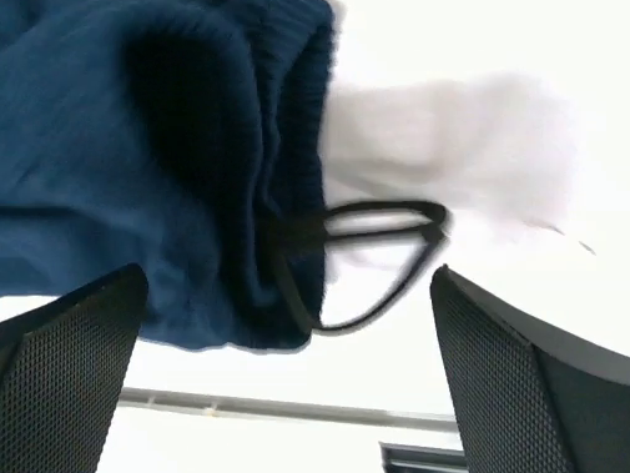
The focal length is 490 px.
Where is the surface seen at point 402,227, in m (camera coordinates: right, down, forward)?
(0.037, -0.003, 0.205)

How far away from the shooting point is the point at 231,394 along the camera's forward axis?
34.2 centimetres

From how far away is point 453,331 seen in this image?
0.412ft

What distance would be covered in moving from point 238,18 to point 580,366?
0.13m

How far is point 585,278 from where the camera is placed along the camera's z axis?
0.20 metres

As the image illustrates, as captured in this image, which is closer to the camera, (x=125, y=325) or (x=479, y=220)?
(x=125, y=325)

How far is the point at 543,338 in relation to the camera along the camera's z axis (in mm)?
88

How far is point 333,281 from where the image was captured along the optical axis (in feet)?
0.78

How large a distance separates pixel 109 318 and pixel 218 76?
0.253 ft

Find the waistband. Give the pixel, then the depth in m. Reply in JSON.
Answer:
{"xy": [270, 161], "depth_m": 0.170}

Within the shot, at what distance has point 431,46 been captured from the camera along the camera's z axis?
6.05 inches

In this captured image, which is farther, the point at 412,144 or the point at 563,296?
the point at 563,296

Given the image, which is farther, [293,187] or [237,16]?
[293,187]

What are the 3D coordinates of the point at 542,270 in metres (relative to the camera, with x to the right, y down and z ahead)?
(0.096, 0.014, 0.205)

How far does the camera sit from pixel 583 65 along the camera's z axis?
14.7cm

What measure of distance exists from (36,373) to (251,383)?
0.25 m

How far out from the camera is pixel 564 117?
0.16 metres

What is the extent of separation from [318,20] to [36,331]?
120 mm
